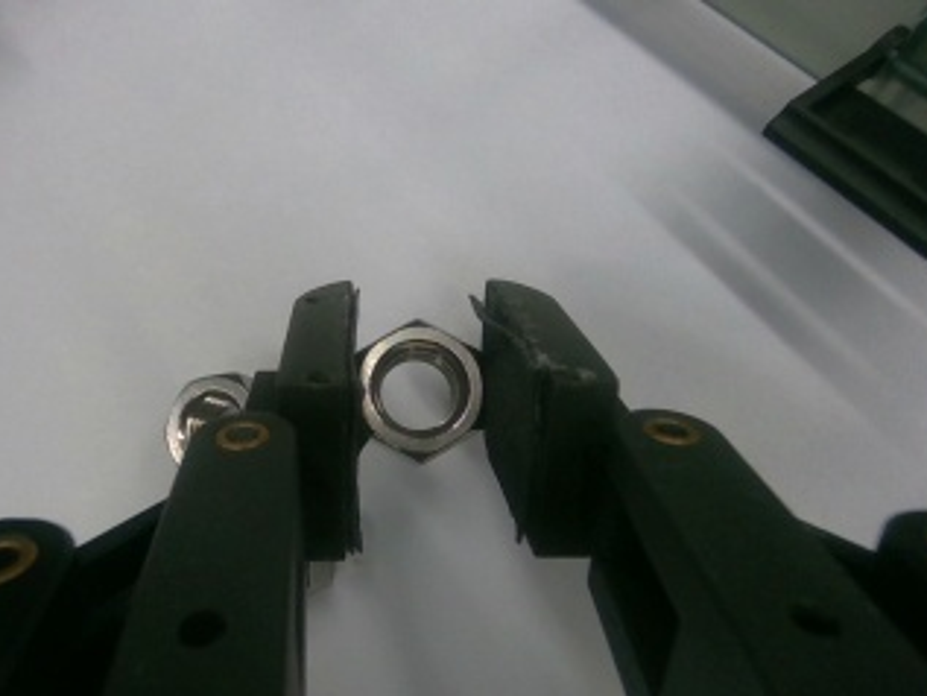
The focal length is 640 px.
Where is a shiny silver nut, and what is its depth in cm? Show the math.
Location: (413, 343)
Opposite edges: (391, 446), (447, 334)
Size in pixels = sqrt((447 - 391)^2 + (446 - 334)^2) = 125 px
Actual size ≈ 1.9 cm
Distance = focal length * actual size / size in pixels = 640 * 1.9 / 125 = 9.7 cm
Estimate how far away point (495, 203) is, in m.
0.13
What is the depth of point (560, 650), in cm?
10.3
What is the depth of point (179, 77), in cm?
16.4
